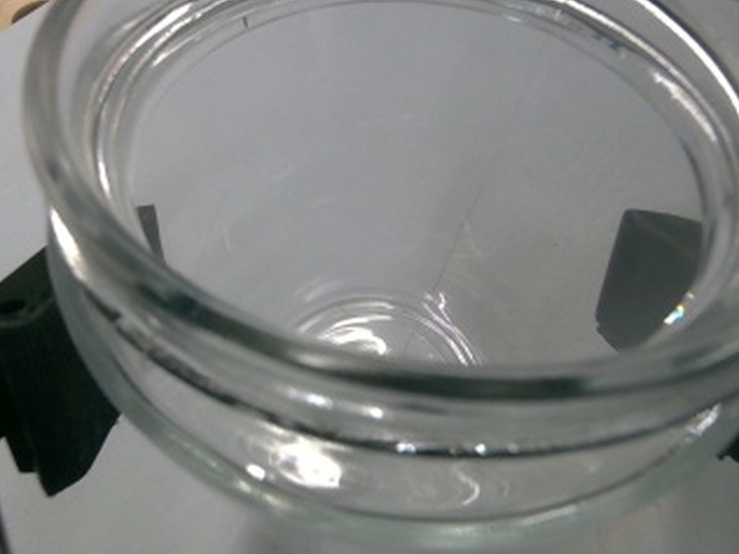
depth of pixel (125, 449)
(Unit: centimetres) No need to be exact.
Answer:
18 centimeters.
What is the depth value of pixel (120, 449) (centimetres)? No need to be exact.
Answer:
18 centimeters.
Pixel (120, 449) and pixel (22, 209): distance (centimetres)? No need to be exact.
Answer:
13 centimeters.
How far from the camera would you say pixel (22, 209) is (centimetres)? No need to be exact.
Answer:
23 centimeters.
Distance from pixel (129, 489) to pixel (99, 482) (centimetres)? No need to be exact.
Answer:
1 centimeter.
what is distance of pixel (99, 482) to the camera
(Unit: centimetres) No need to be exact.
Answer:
17 centimeters.
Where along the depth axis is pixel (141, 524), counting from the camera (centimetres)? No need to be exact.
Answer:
17 centimeters.
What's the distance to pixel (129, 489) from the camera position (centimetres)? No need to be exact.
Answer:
17 centimeters.
